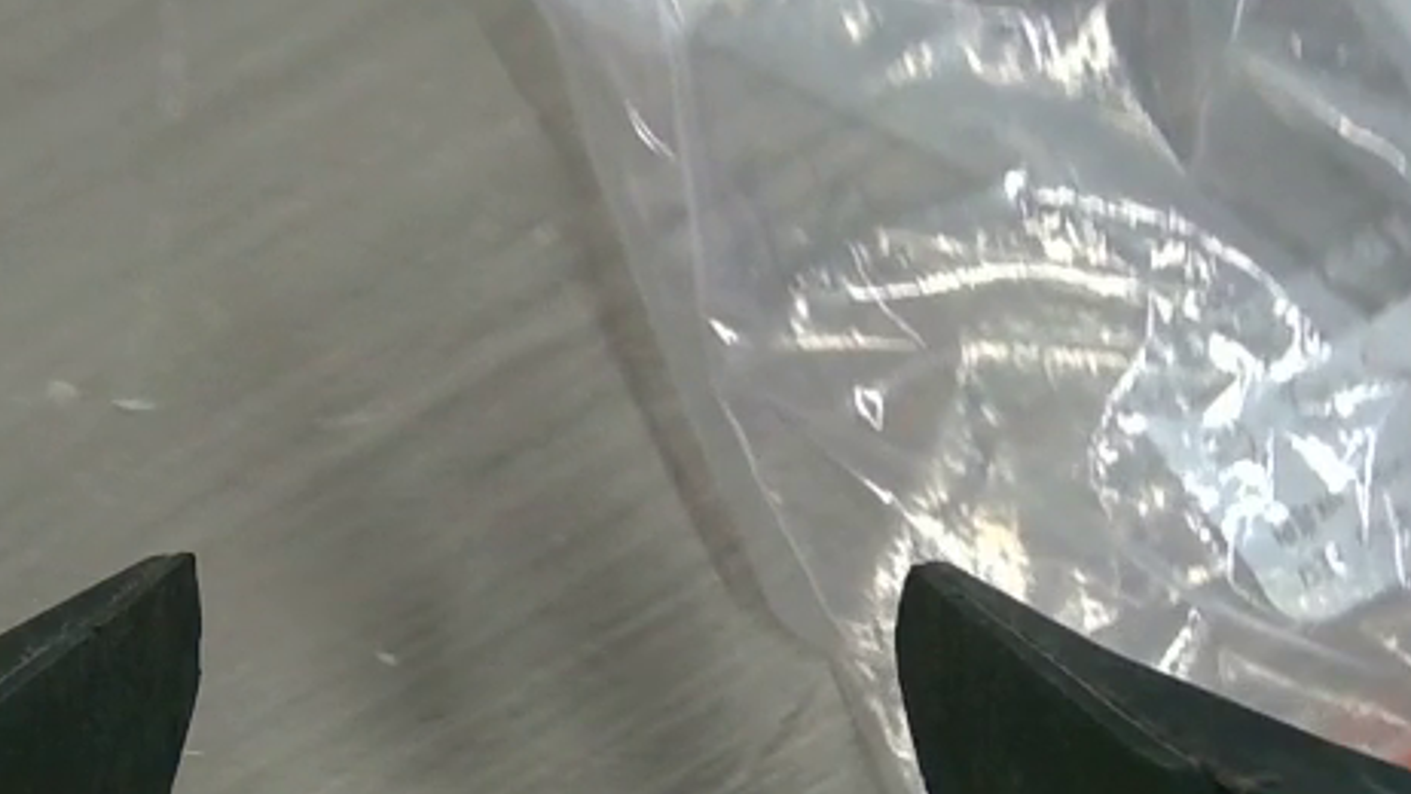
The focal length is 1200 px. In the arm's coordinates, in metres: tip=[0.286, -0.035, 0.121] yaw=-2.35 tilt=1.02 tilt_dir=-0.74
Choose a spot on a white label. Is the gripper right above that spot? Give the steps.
White label: pixel (1348, 468)
Where the gripper would land: (590, 603)
Gap right in the picture ≈ 0.161 m
Gap up in the picture ≈ 0.027 m
Picture right, in the arm's axes = (cos(yaw), sin(yaw)) = (cos(-2.35), sin(-2.35)) = (-0.703, -0.711)
Picture up, in the arm's axes = (-sin(yaw), cos(yaw)) = (0.711, -0.703)
Move = gap right × picture right + gap up × picture up = 0.161 × (-0.703, -0.711) + 0.027 × (0.711, -0.703) = (-0.094, -0.133) m
Goal = tip + move = (0.286, -0.035) + (-0.094, -0.133) = (0.192, -0.168) m
Length of the move = √((-0.094)² + (-0.133)²) = 0.163 m
Lined up (within 0.02 m)? 0.163 ≥ 0.02, so no
